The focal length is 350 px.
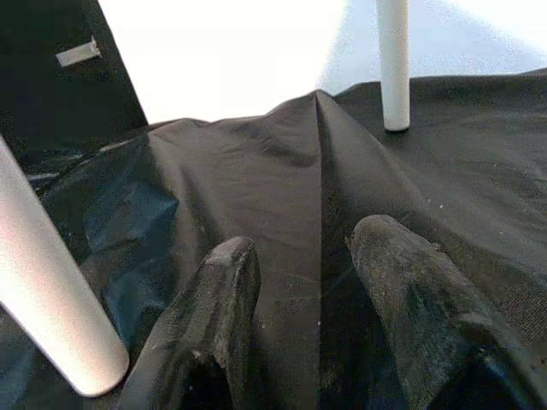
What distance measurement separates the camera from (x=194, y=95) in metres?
0.578

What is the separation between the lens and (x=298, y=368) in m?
0.132

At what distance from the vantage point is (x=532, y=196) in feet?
0.639

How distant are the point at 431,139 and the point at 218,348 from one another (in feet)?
0.956

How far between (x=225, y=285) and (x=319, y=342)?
8.4 cm

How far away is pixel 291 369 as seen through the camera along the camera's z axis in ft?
0.434

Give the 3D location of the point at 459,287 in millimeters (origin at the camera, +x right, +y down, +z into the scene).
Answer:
(34, 15, 64)

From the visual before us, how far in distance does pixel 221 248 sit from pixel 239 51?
499 millimetres

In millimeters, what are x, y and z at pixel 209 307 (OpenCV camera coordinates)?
(-13, 20, 66)

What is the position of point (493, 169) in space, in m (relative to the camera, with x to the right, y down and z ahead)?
(0.144, -0.024, 0.230)

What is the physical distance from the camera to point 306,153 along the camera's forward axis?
315 millimetres

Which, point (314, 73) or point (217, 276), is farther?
point (314, 73)

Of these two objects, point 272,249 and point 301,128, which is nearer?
point 272,249

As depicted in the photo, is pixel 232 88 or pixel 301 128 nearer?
pixel 301 128

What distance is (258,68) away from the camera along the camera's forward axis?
52.8cm

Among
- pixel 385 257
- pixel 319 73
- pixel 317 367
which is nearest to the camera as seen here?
pixel 385 257

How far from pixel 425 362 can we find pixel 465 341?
14 millimetres

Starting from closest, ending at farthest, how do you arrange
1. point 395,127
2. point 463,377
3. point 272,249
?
point 463,377
point 272,249
point 395,127

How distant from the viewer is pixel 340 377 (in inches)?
4.92

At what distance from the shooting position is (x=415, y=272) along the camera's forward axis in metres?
0.069

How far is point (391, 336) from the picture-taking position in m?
0.081

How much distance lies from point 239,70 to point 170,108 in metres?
0.149
